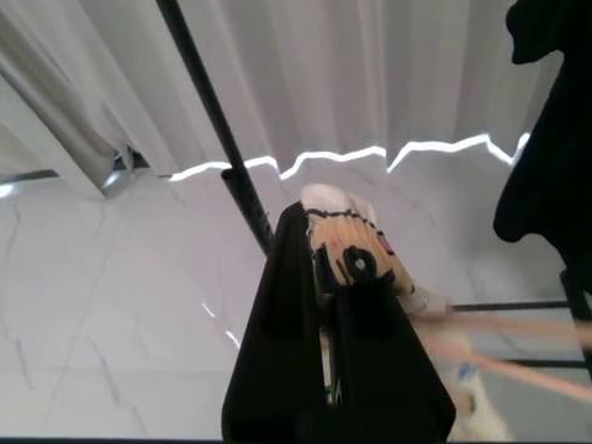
> depth of the point at <236, 22>
4 feet.
> please estimate depth for the point at <465, 158>
5 feet.
> Estimate, in the real 3D scene, the distance from the point at <126, 328> to the point at <271, 100>.
3 feet.
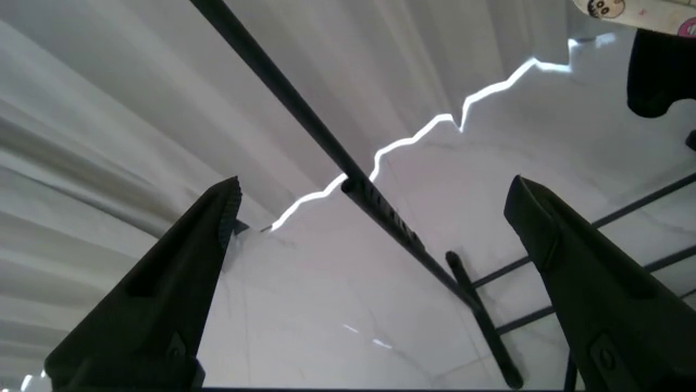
> depth of the point at <312, 297>
4 feet.
> please estimate depth for the point at <233, 358>
5 feet.
> Estimate, in the real 3D scene, the distance from the point at <409, 60> to the point at <601, 88>.
2 feet.
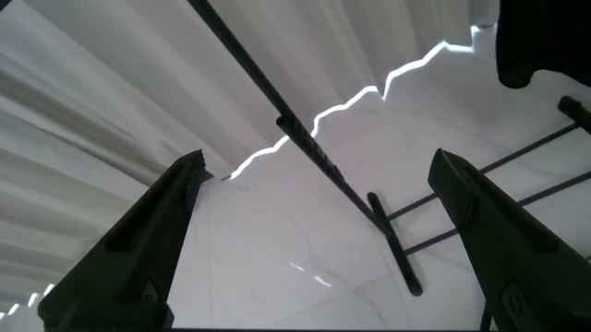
> depth of the point at <334, 65>
5 feet.
> please estimate depth for the point at <398, 63>
5 feet.
> Estimate, in the real 3D scene, the distance from the point at <197, 134> to the point at <427, 151>.
3 feet.
